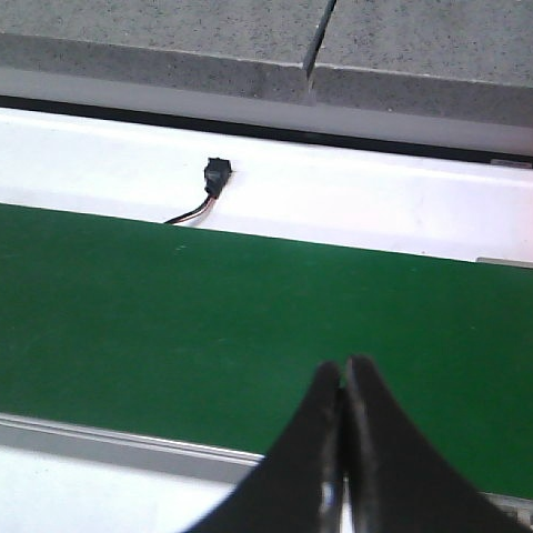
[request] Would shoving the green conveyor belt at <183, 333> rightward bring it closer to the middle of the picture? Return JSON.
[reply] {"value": "yes"}
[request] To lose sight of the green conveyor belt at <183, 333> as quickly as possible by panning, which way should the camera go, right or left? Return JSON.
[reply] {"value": "right"}
